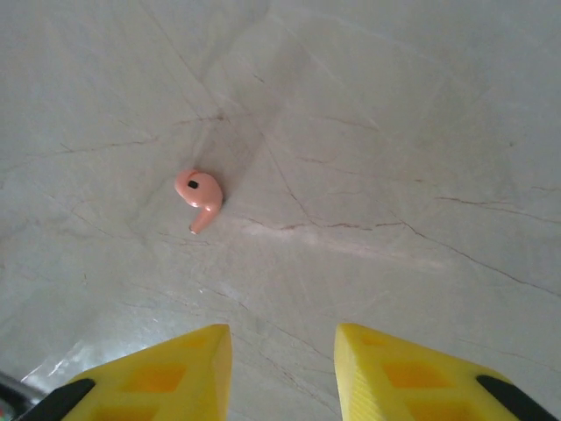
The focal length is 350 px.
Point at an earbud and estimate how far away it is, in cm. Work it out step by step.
Location: (197, 188)
Edge pixels: (191, 169), (210, 222)
Size in pixels = sqrt((210 - 191)^2 + (222 - 169)^2) = 56 px
Actual size ≈ 2.6 cm
Distance from the camera = focal length * actual size / size in pixels = 350 * 2.6 / 56 = 16.2 cm
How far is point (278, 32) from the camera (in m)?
0.119
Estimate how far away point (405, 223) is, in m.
0.129
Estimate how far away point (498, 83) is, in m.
0.101
